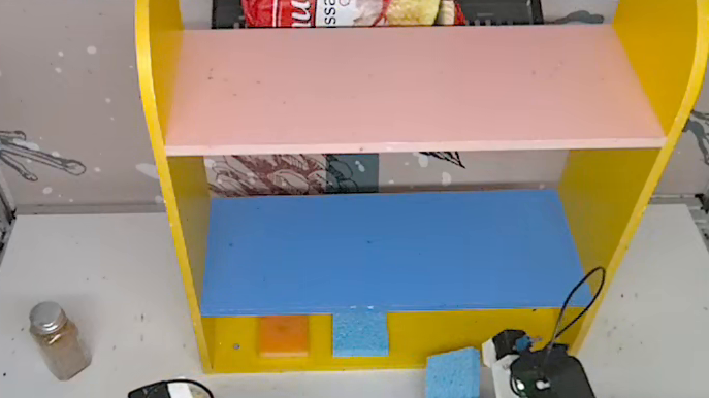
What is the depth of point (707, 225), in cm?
125.8
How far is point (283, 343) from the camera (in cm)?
104.2
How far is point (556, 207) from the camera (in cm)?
101.8
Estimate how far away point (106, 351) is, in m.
1.062
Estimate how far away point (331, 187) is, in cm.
125.9
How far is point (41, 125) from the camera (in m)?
1.190
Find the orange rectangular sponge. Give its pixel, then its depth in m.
(282, 337), 1.045 m
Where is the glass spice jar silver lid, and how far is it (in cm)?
(65, 349), 98.3 cm
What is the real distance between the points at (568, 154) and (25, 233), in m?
0.860
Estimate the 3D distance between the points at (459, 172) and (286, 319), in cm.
40.0
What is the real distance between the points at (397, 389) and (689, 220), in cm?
58.2
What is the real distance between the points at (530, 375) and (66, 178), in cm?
84.5
